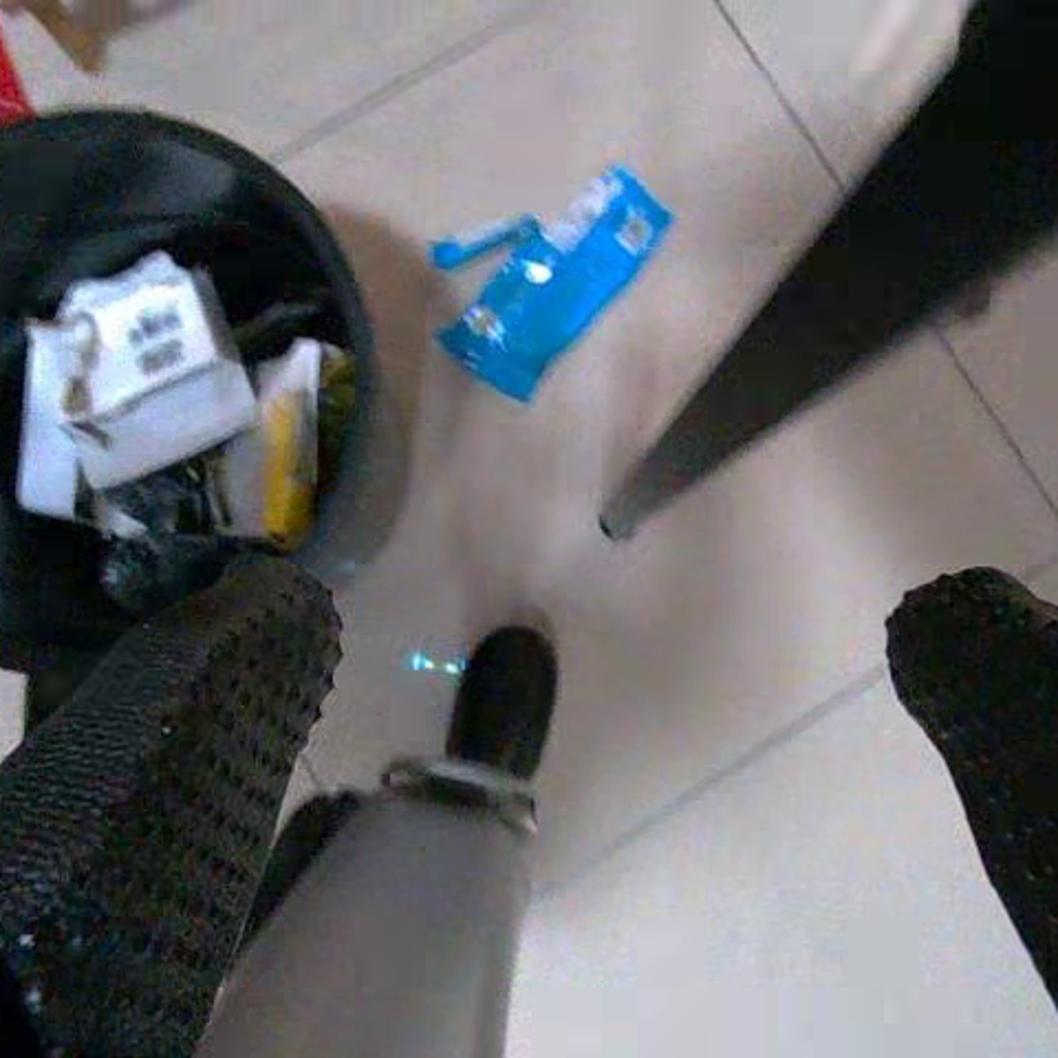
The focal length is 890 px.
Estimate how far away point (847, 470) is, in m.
0.641
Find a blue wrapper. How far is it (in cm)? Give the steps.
Position in the image: (549, 276)
Endpoints: (453, 356), (620, 165)
Apparent size = sqrt((620 - 453)^2 + (356 - 165)^2) = 254 px
Real size ≈ 18.1 cm
Depth = focal length * real size / apparent size = 890 * 18.1 / 254 = 63.4 cm
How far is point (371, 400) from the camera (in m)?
0.429
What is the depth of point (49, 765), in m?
0.064
